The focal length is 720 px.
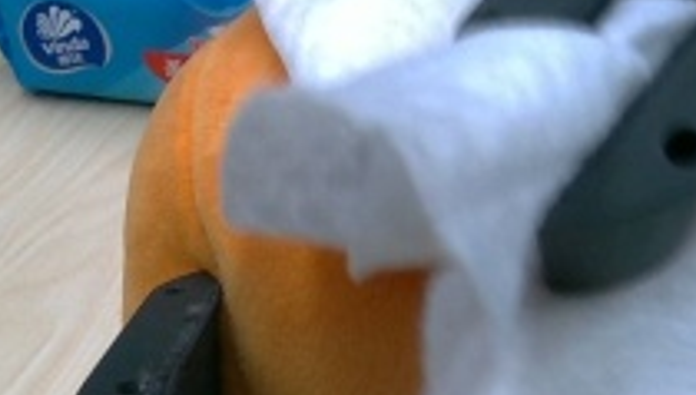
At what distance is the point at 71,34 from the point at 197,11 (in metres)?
0.052

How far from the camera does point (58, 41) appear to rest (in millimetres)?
274

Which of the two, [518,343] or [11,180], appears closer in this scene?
[518,343]

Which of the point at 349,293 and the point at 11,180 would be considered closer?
the point at 349,293

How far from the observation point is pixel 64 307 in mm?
218

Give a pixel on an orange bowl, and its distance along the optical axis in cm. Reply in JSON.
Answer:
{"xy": [316, 323], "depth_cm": 8.1}

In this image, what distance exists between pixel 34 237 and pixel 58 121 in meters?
0.065

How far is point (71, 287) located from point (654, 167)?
20.7 cm

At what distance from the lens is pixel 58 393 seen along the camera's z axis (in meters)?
0.195

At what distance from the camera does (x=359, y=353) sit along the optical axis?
0.079 meters

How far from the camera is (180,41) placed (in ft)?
0.862

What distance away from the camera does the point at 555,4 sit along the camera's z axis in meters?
0.064

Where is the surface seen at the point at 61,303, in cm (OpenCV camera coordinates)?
(-8.8, 3.3, 21.9)

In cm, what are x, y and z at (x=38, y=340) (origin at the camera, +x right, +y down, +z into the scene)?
(-9.1, 4.2, 20.9)

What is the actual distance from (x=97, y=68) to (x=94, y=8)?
0.96 inches

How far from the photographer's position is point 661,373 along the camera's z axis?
0.064 m

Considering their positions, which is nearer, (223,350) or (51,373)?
(223,350)

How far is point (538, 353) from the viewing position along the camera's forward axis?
0.064m
